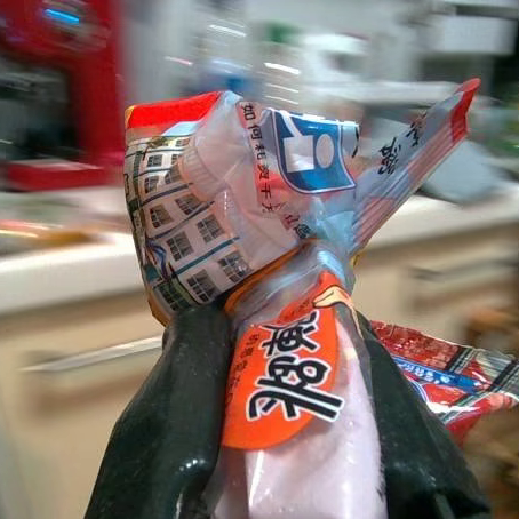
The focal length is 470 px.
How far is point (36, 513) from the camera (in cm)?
46.9
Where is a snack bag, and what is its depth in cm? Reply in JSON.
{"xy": [462, 382], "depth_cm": 9.2}
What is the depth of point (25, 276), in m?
0.38
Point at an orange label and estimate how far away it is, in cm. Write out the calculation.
Pixel: (285, 359)
Edge pixels: (234, 355), (337, 364)
Size in pixels = √((337 − 234)² + (364 − 355)²) = 103 px
Physical size ≈ 1.5 cm
Distance from the camera = focal length × physical size / size in pixels = 470 × 1.5 / 103 = 6.8 cm
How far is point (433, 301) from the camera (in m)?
0.58
